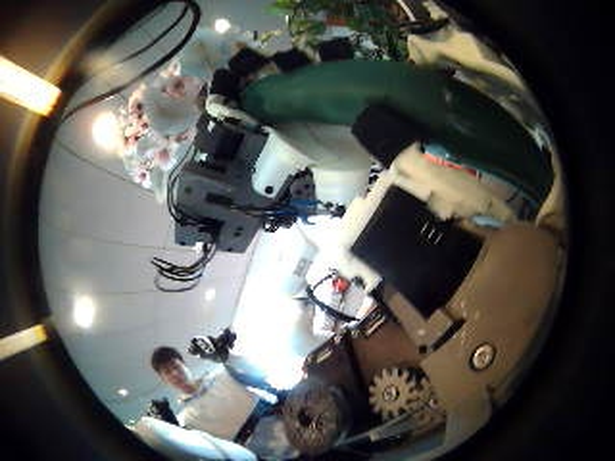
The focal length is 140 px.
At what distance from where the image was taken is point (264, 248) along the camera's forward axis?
3.013 metres

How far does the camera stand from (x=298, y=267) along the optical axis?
0.340m

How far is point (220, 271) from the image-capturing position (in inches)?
83.89

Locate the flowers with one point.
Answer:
(147,120)

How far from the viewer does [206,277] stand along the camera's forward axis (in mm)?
1874

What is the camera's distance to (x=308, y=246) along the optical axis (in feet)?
1.082

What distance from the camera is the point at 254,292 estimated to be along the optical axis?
9.276 feet

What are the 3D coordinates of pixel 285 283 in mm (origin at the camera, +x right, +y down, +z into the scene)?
(-44, 141, 346)

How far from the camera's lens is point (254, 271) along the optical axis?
2909mm

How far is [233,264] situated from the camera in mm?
2423
